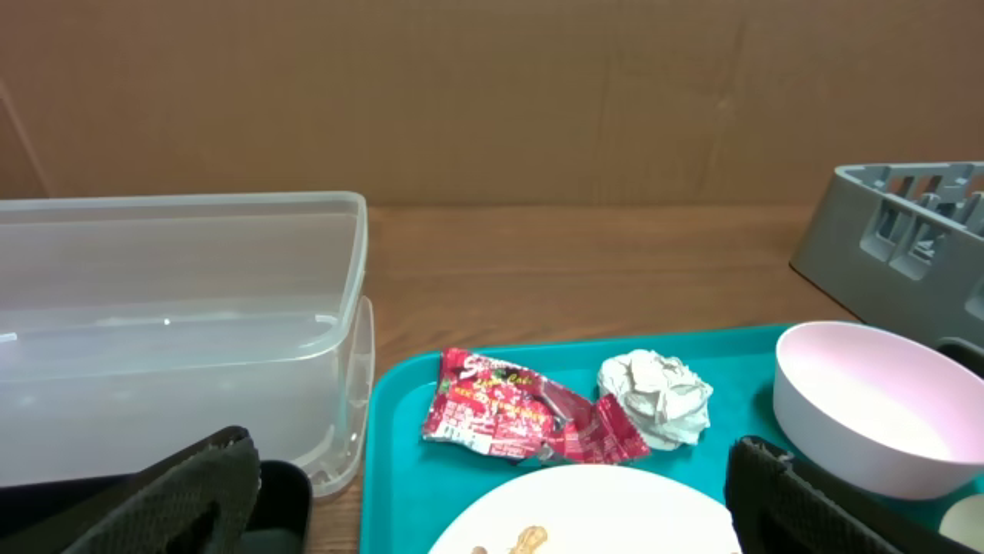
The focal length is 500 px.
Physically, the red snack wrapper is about 12.6 cm in length.
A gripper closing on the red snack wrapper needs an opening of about 4.9 cm.
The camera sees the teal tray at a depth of 28.2 cm.
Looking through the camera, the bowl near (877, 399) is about 32.4 cm away.
